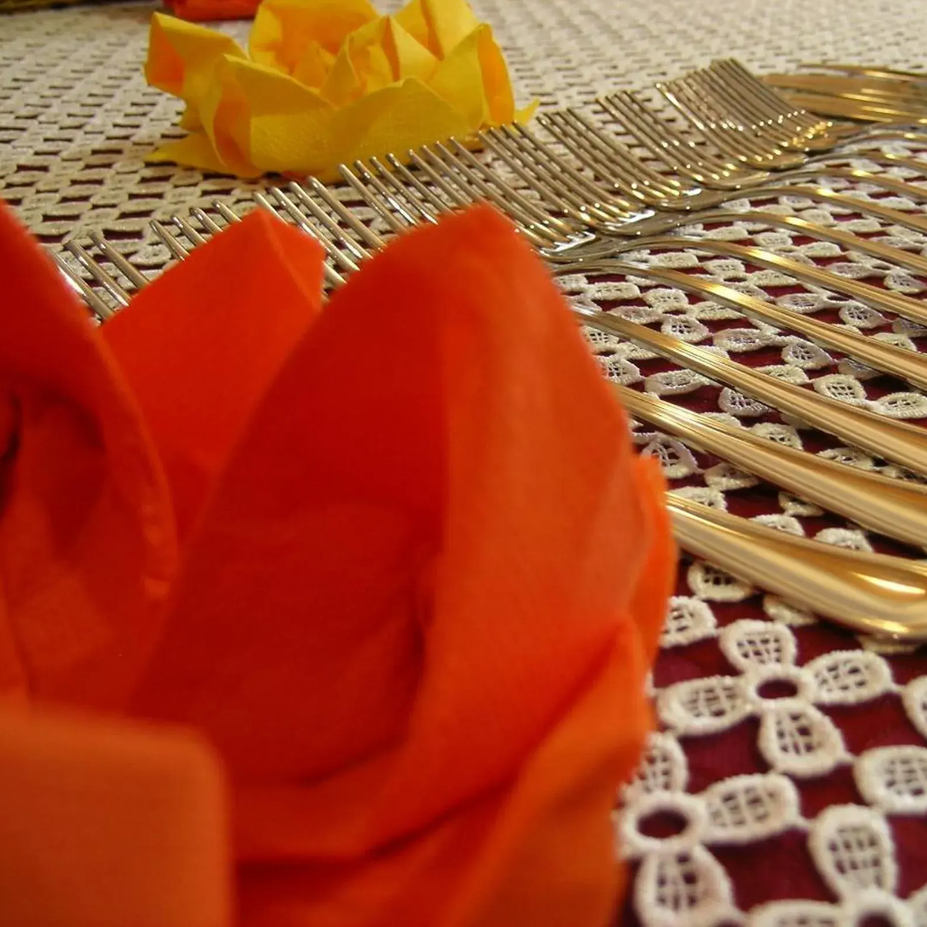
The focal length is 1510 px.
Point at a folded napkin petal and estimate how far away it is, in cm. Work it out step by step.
Position in the image: (410, 551)
Opposite edges: (284, 854), (528, 248)
Size in the image = sqrt((528 - 284)**2 + (854 - 248)**2) = 653 px
Actual size ~ 8.9 cm
Distance = focal length * actual size / size in the image = 1510 * 8.9 / 653 = 20.6 cm
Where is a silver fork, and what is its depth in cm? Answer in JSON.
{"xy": [698, 530], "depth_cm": 25.8}
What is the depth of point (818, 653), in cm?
24.0
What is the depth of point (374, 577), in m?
0.21
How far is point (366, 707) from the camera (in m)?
0.21
